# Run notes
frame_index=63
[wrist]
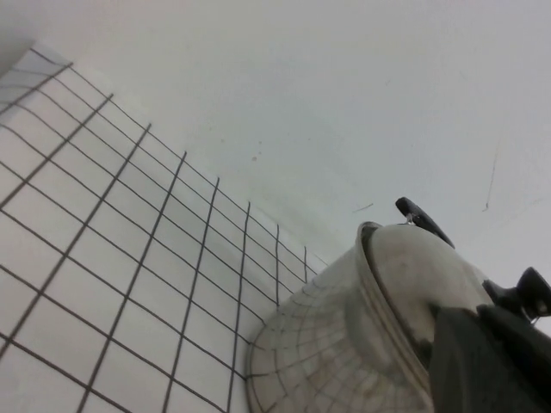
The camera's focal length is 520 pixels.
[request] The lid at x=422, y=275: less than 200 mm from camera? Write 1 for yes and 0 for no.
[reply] 0
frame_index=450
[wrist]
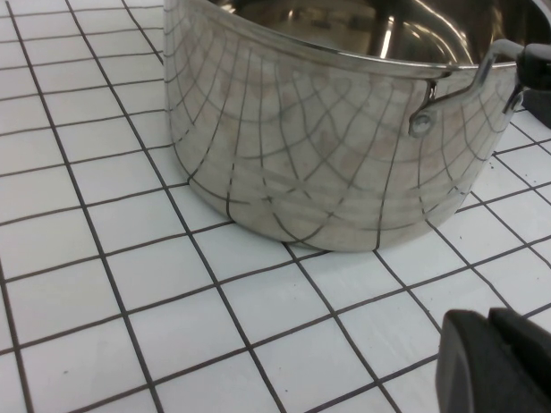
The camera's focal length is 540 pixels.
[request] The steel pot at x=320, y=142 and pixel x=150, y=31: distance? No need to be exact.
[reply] It comes to 265 mm.
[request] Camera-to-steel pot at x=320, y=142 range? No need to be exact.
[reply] Depth: 249 mm.
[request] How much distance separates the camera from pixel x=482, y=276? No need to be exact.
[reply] Estimated at 313 mm.
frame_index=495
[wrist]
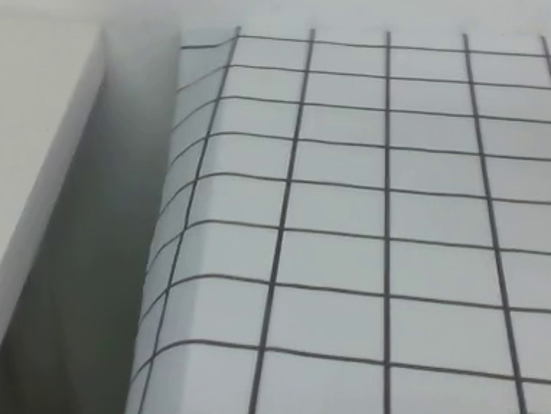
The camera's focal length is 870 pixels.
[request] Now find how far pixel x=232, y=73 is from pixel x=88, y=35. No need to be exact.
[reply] 104 mm
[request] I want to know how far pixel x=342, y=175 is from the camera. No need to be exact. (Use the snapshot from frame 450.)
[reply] It's roughly 261 mm from the lens.
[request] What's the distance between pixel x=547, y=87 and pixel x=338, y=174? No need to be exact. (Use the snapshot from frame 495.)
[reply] Approximately 152 mm.
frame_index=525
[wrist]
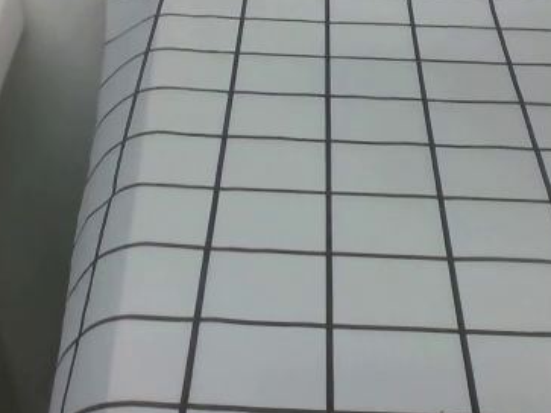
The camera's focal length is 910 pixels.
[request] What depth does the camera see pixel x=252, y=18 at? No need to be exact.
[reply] That's 493 mm.
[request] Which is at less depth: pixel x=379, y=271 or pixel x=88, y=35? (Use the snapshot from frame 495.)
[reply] It's pixel x=379, y=271.
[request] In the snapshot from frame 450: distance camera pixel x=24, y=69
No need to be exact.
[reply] I'd estimate 383 mm.
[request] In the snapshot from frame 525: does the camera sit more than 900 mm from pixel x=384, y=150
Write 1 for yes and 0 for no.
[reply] 0
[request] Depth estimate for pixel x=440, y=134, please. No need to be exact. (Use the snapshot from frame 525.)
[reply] 416 mm from the camera.
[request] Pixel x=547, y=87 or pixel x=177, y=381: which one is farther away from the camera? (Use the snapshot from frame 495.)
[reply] Pixel x=547, y=87 is further away.
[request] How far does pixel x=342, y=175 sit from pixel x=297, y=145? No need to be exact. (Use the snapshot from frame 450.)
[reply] I'd say 27 mm.
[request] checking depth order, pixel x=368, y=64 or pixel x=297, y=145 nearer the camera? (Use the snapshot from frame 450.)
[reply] Pixel x=368, y=64 is the nearer one.
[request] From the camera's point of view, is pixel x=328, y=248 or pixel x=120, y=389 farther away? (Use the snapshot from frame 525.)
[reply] It's pixel x=328, y=248.
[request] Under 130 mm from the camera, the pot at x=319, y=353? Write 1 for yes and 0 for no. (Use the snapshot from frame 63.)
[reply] 0
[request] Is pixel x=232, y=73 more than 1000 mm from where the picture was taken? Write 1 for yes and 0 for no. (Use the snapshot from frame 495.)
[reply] 0
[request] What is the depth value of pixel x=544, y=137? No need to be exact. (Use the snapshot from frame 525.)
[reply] About 416 mm.
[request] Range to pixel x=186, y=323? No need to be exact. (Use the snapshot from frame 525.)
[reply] Close to 321 mm.
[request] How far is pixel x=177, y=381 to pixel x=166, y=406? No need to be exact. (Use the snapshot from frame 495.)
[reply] About 12 mm, straight-line.
